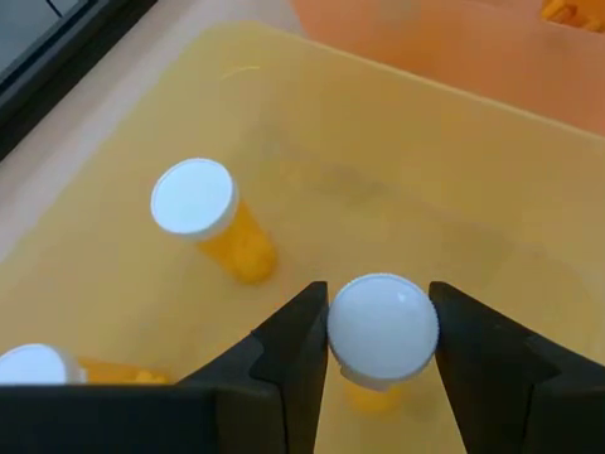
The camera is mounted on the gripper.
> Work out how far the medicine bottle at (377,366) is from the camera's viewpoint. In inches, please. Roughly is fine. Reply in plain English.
3 inches.
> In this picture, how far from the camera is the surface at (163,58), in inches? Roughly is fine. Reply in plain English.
Looks like 10 inches.
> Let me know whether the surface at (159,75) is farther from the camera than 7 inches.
Yes
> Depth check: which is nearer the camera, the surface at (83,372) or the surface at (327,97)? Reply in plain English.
The surface at (83,372) is nearer the lens.
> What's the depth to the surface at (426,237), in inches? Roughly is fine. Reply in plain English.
That's 7 inches.
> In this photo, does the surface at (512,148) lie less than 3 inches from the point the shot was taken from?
No
